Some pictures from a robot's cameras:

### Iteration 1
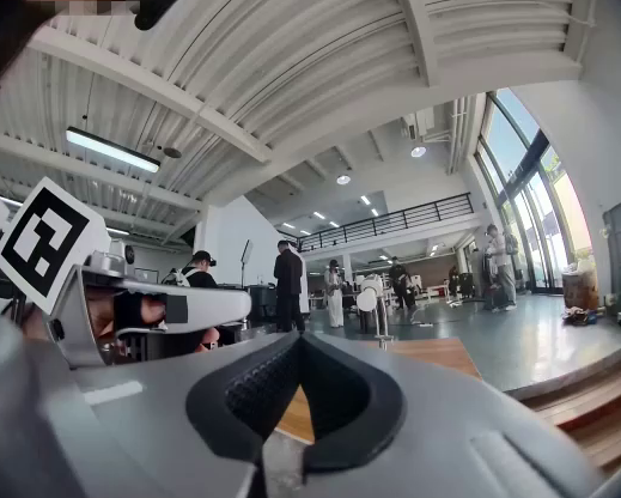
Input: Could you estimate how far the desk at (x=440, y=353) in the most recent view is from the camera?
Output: It's roughly 0.81 m from the lens.

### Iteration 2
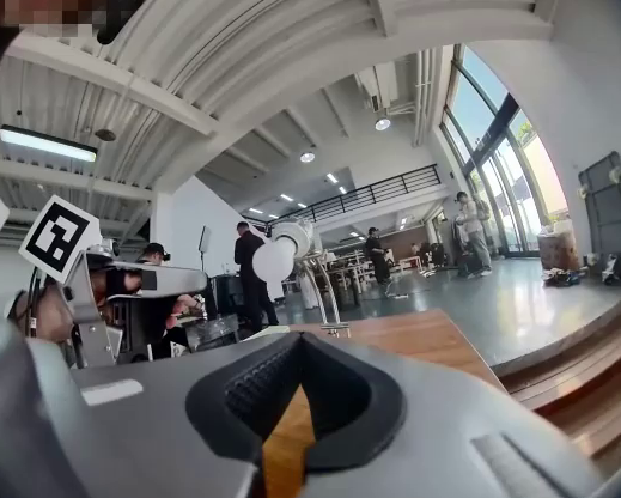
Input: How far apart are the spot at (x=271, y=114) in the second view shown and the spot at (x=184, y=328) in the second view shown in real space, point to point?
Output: Somewhere around 2.07 m.
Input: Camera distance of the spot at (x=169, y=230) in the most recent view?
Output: The camera is 2.43 m from the spot at (x=169, y=230) in the most recent view.
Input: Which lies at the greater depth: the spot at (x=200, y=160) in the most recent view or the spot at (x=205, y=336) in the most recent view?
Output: It's the spot at (x=200, y=160) in the most recent view.
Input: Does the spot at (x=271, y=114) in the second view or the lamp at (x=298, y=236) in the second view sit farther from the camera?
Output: The spot at (x=271, y=114) in the second view, it's more distant.
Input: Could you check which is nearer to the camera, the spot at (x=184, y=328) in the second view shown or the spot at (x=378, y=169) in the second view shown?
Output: Looks like the spot at (x=184, y=328) in the second view shown.
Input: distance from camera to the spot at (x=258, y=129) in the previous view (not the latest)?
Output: Roughly 1.81 m from the viewpoint.
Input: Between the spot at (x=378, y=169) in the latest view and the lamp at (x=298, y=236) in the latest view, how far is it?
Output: My estimate is 7.27 m.
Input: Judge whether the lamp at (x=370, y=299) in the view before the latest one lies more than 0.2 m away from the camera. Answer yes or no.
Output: Yes.
